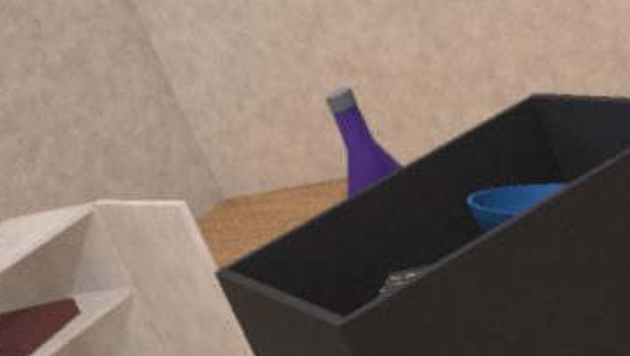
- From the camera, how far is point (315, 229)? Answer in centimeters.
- About 139 centimeters from the camera.
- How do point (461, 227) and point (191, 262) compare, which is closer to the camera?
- Going with point (461, 227).
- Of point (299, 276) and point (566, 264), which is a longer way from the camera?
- I'd go with point (299, 276).
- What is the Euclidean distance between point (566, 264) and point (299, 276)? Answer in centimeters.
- Around 32 centimeters, point to point.
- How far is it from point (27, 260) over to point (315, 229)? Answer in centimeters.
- Around 126 centimeters, point to point.
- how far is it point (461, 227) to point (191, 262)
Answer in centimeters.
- I get 79 centimeters.
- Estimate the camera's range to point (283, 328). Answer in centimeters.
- Somewhere near 124 centimeters.
